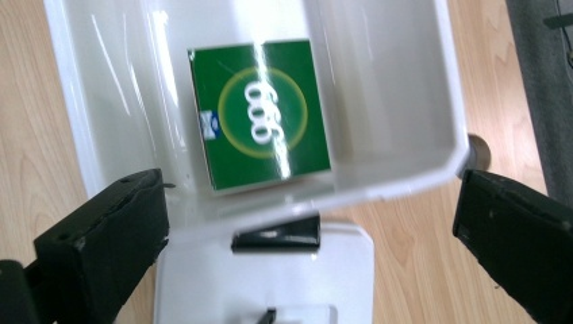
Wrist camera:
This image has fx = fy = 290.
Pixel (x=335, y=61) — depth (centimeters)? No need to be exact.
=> The camera is 27 cm from pixel (x=335, y=61).
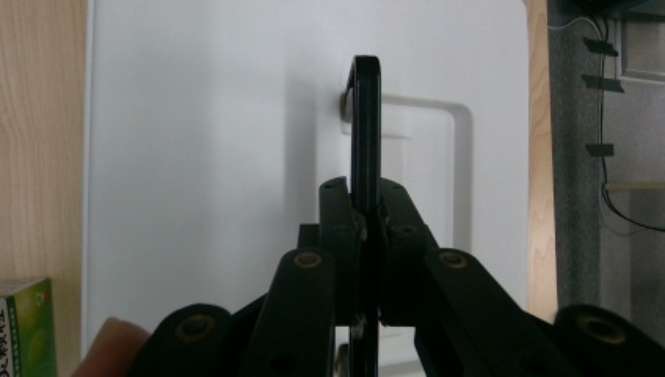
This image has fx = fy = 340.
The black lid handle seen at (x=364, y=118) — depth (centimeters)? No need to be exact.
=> The camera is 9 cm from the black lid handle seen at (x=364, y=118).
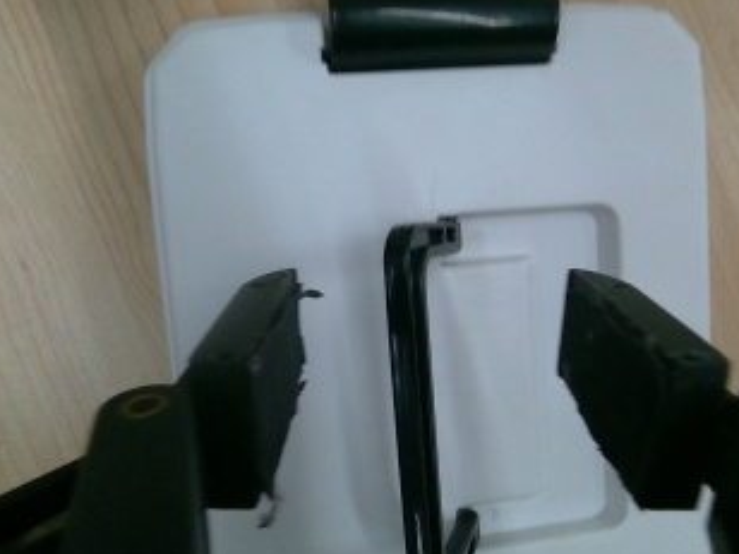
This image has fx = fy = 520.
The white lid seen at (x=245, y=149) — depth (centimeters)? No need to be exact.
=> The camera is 15 cm from the white lid seen at (x=245, y=149).
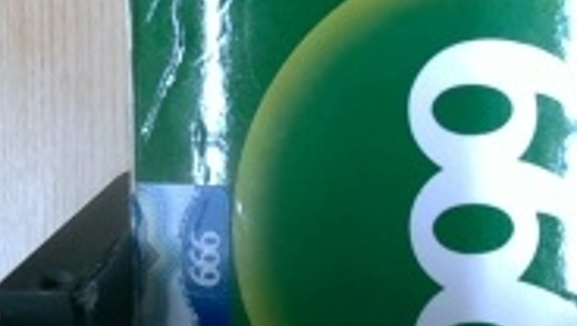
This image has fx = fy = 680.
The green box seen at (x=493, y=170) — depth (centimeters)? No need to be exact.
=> The camera is 7 cm from the green box seen at (x=493, y=170).
